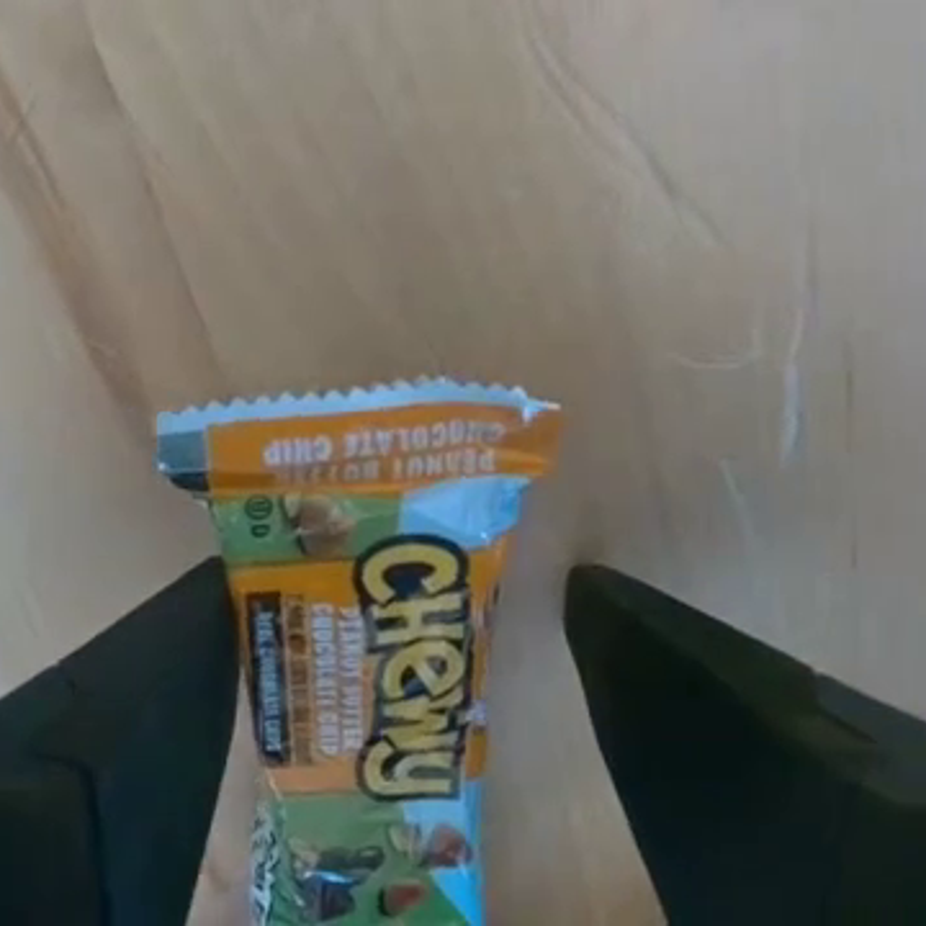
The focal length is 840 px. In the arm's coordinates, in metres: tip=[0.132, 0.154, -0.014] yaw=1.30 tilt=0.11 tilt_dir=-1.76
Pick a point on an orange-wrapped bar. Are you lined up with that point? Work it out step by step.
Orange-wrapped bar: at (369, 518)
Spot straight below the gripper: (423, 608)
Gap right in the picture ≈ -0.006 m
Gap up in the picture ≈ 0.021 m
Picture right, in the arm's axes = (cos(yaw), sin(yaw)) = (cos(1.30), sin(1.30)) = (0.267, 0.964)
Picture up, in the arm's axes = (-sin(yaw), cos(yaw)) = (-0.964, 0.267)
Move = gap right × picture right + gap up × picture up = -0.006 × (0.267, 0.964) + 0.021 × (-0.964, 0.267) = (-0.022, 0.000) m
Target = tip + move = (0.132, 0.154) + (-0.022, 0.000) = (0.110, 0.154) m
Distance to move = √((-0.022)² + 0.000²) = 0.022 m
Lined up (within 0.02 m)? 0.022 ≥ 0.02, so no
